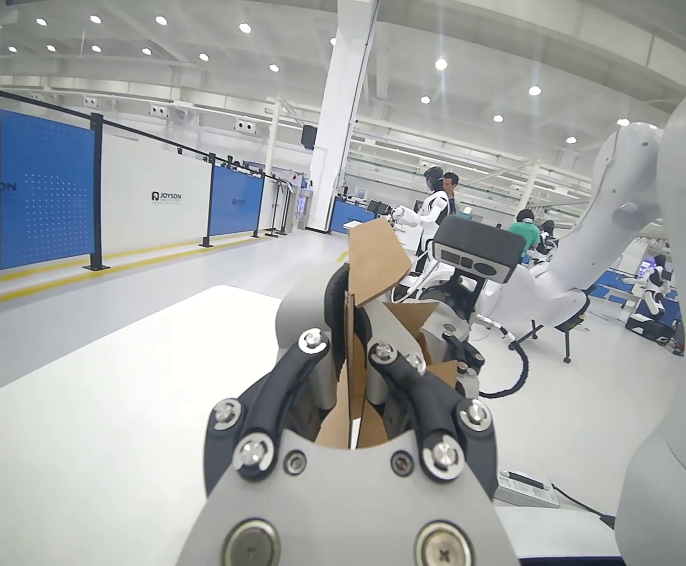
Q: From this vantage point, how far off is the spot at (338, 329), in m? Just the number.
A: 0.115
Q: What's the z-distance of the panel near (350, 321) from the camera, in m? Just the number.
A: 0.109
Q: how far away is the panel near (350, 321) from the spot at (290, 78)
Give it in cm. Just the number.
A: 675.7
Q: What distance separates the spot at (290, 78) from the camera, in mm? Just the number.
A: 5179
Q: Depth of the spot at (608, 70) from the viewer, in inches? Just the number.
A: 141.1
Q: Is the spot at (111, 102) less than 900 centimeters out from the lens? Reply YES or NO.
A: YES
